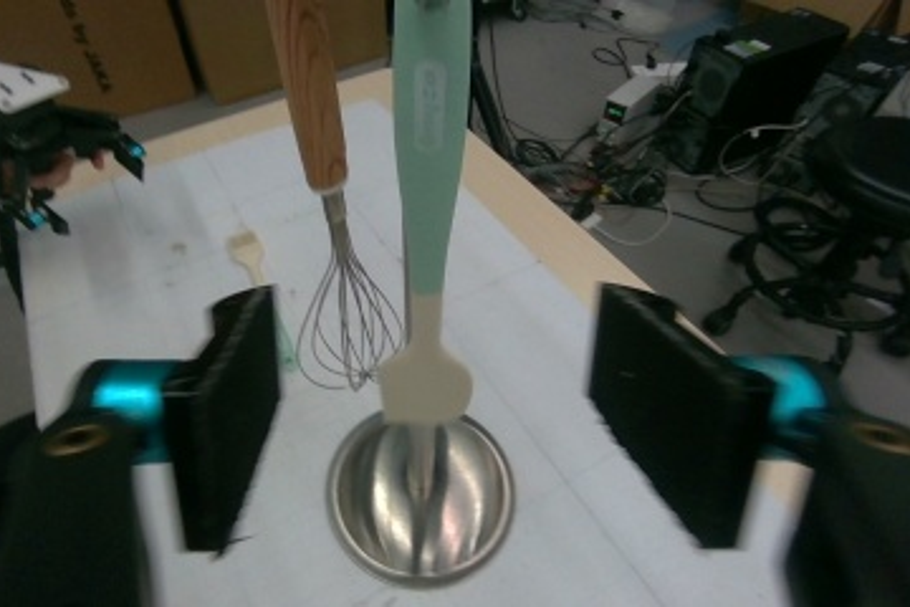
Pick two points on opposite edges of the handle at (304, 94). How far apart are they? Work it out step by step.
Physical size: about 1.8 cm
Opposite edges: (287, 98), (334, 89)
Size in pixels = sqrt((334 - 287)^2 + (98 - 89)^2) = 48 px
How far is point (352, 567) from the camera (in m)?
0.397
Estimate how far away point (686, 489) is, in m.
0.077
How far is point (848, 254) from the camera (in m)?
1.148
